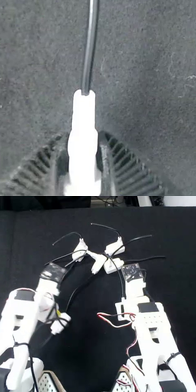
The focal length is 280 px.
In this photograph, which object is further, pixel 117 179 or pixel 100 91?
pixel 100 91

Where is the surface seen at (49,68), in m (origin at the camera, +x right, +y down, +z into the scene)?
(-0.025, -0.016, 0.148)

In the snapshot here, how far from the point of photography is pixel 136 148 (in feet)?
0.50

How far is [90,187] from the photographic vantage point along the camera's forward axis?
11.9cm

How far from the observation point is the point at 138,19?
0.14m

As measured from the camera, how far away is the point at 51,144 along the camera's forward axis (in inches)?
4.59

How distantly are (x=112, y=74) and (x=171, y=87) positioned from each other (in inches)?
1.28

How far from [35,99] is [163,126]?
70 mm

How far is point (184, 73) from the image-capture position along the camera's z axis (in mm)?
147

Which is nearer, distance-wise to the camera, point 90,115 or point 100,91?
point 90,115

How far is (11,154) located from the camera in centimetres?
15.3

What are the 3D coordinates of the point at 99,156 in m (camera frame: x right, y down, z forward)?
(0.001, 0.025, 0.117)

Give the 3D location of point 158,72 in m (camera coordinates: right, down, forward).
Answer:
(0.032, -0.014, 0.147)

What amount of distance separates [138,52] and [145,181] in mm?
74

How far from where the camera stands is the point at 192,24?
144mm

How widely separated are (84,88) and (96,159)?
31mm

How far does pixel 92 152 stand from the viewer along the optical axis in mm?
116

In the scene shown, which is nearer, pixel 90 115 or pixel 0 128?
pixel 90 115

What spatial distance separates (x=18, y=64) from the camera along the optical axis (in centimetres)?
14.8

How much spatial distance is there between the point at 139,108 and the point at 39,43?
0.205 ft

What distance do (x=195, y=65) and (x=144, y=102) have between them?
0.03 metres
